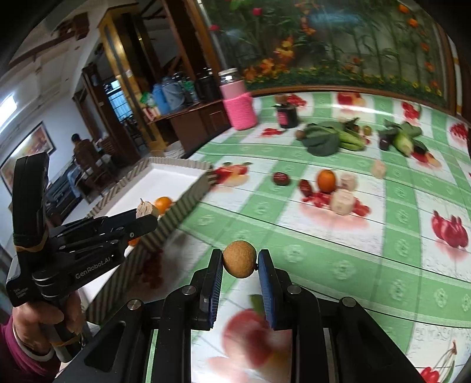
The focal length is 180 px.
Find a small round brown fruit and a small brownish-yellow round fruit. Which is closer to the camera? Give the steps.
Small round brown fruit: at (300, 135), depth ≈ 34.8 cm
Small brownish-yellow round fruit: at (239, 255), depth ≈ 11.1 cm
Comparison: 11.1 < 34.8
Closer to the camera: small brownish-yellow round fruit
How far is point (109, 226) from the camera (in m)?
0.166
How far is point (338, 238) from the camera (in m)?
0.179
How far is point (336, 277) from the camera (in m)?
0.150
